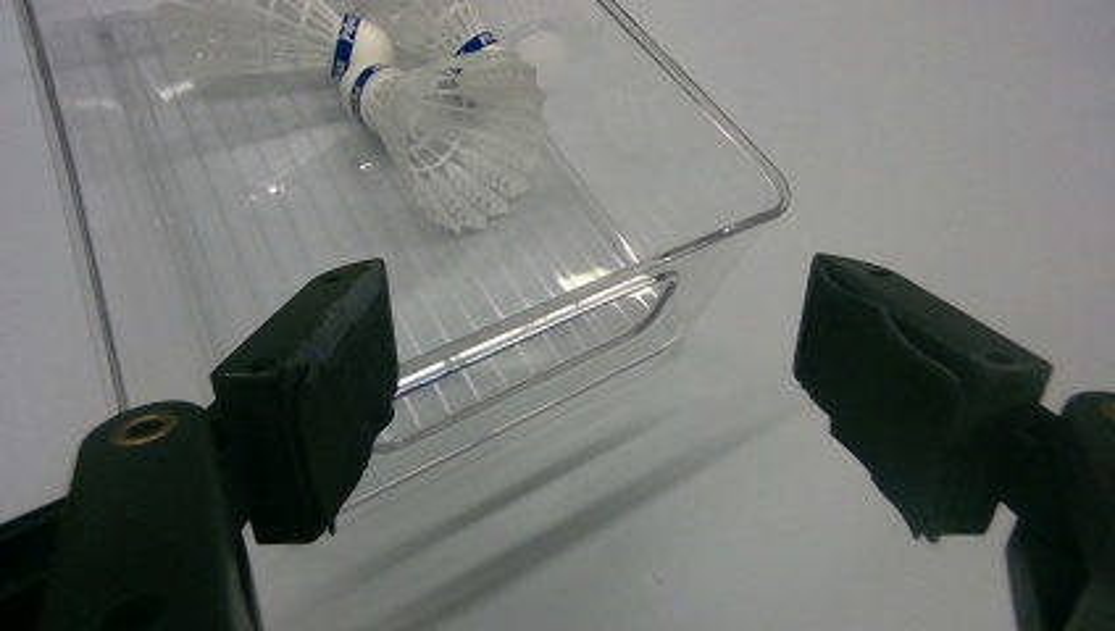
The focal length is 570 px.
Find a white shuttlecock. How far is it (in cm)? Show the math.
Position in the image: (453, 119)
Endpoints: (437, 64), (457, 231)
Span in the image = √((457 - 437)² + (231 - 64)²) = 168 px
Physical span ≈ 5.9 cm
Depth = focal length × physical span / span in the image = 570 × 5.9 / 168 = 20.0 cm
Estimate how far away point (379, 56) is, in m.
0.233
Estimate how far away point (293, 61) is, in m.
0.229
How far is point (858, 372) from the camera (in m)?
0.089
